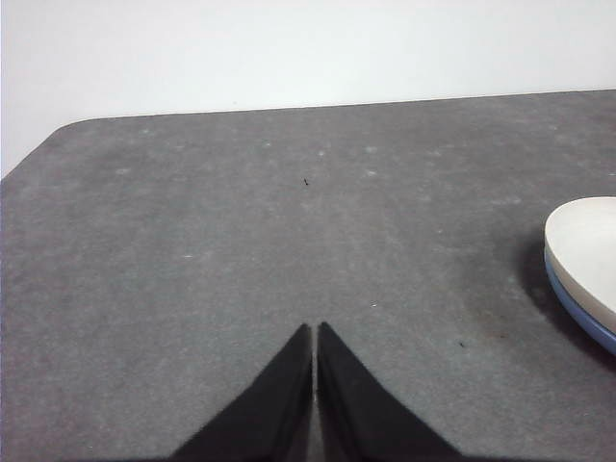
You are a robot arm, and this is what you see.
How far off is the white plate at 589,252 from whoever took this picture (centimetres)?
33.2 cm.
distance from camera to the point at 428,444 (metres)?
0.069 m.
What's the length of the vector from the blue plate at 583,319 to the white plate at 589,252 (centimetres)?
9.3 cm.
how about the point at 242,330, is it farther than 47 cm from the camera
No.
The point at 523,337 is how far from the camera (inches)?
11.1 in.
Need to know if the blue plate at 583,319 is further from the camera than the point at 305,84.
No.
